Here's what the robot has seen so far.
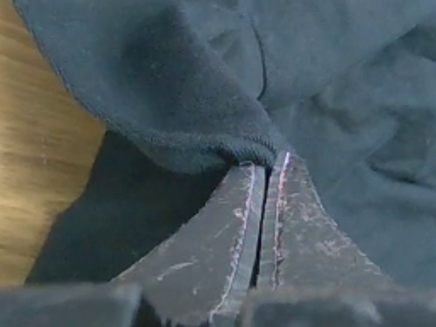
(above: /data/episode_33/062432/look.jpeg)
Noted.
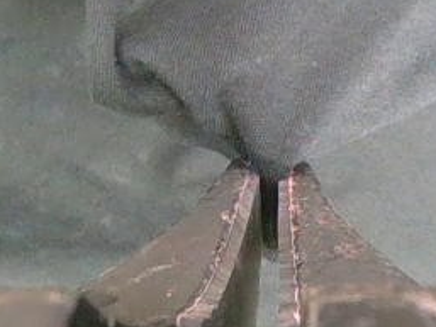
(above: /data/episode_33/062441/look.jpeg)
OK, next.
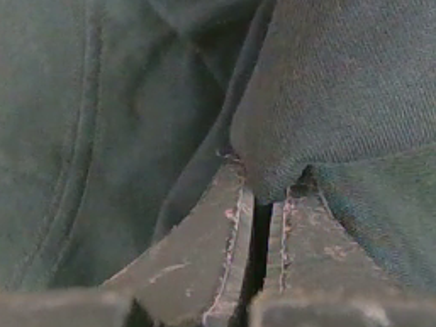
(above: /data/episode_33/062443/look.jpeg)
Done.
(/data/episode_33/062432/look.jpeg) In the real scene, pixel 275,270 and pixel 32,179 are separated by 17 cm, point to point.
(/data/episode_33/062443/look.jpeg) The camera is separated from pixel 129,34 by 18 cm.
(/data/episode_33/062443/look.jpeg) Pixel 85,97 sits 19 cm from the camera.
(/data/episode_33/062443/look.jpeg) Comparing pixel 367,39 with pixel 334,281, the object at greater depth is pixel 367,39.
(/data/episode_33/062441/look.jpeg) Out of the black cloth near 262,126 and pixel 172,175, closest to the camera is the black cloth near 262,126.
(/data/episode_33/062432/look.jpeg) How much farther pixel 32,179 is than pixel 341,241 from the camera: 14 cm.
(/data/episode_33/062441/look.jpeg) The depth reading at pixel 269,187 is 14 cm.
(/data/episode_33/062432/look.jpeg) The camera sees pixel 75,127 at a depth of 25 cm.
